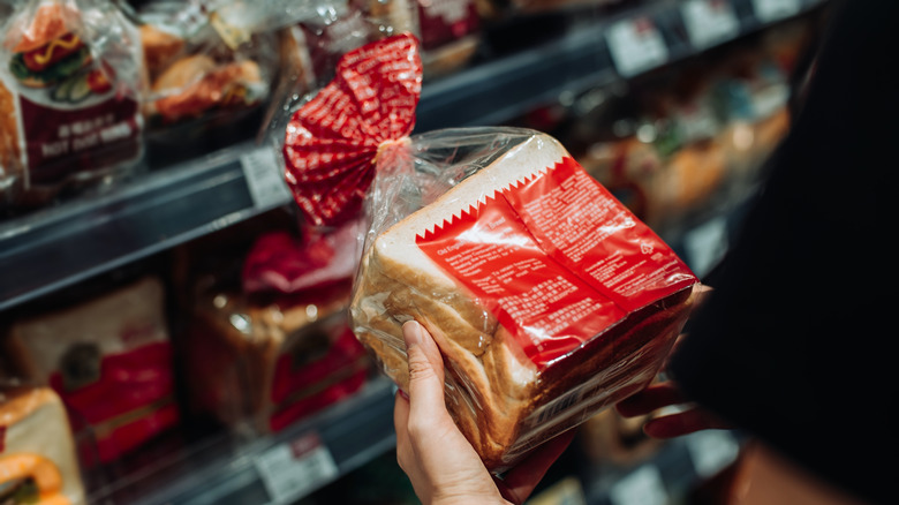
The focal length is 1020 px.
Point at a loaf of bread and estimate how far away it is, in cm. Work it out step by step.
Position in the image: (492, 339)
Edges: (361, 266), (665, 353)
Size in pixels = sqrt((665 - 361)**2 + (353 - 266)**2) = 316 px
True size ~ 17.0 cm
Depth = focal length * true size / size in pixels = 1020 * 17.0 / 316 = 54.9 cm
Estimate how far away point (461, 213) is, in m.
0.56
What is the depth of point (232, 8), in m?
0.74
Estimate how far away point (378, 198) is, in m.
0.61
